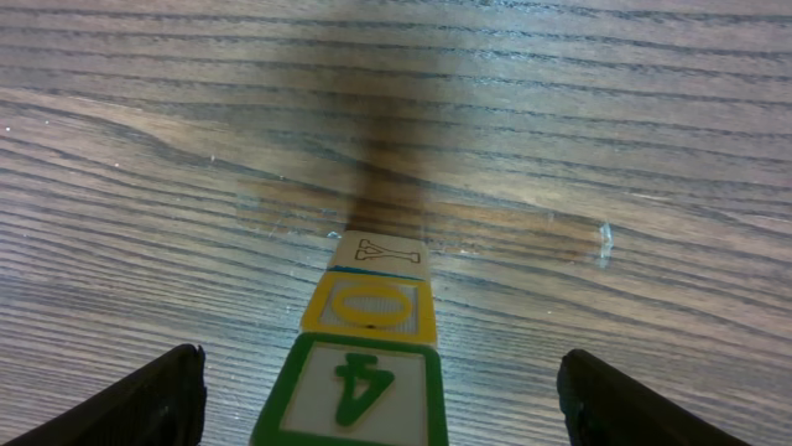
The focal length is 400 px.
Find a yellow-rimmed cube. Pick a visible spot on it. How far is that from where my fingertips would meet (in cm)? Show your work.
Where the fingertips would meet: pixel (391, 369), depth ≈ 9.5 cm
Yellow-rimmed cube: pixel (378, 307), depth ≈ 9.5 cm
Forward = object depth - fingertip depth = 9.5 - 9.5 = 0.0 cm
Right of the fingertips ≈ -0.3 cm
Down from the fingertips ≈ -1.4 cm
Straight-line distance = √(forward² + right² + down²) = √(0.0² + (-0.3)² + (-1.4)²) = 1.4 cm
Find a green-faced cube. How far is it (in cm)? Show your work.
Location: (355, 395)
Edge pixels: (272, 389), (442, 389)
Apparent size = 442 - 272 = 170 px
True size ≈ 3.0 cm
Depth = focal length · true size / apparent size = 400 · 3.0 / 170 = 7.1 cm
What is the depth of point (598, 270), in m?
0.142
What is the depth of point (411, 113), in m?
0.129
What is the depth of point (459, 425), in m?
0.165
